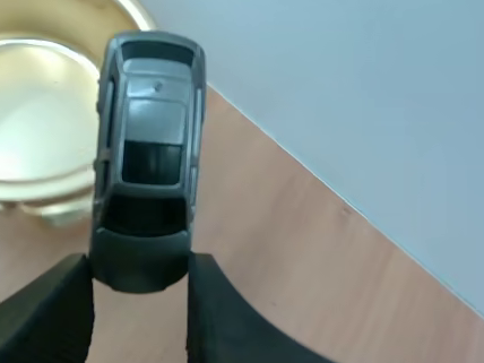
For this image, determine the depth of the small dark grey toy car at 146,160.
(a) 6.5 cm (b) 10.6 cm

(b)

I'm curious how long the small dark grey toy car at 146,160 is.
(a) 2.6 cm (b) 4.2 cm (c) 1.7 cm (d) 6.6 cm

(d)

Teleop here, how wide is the small dark grey toy car at 146,160 so I can set the jaws?
(a) 0.5 cm (b) 0.9 cm (c) 2.5 cm (d) 1.5 cm

(c)

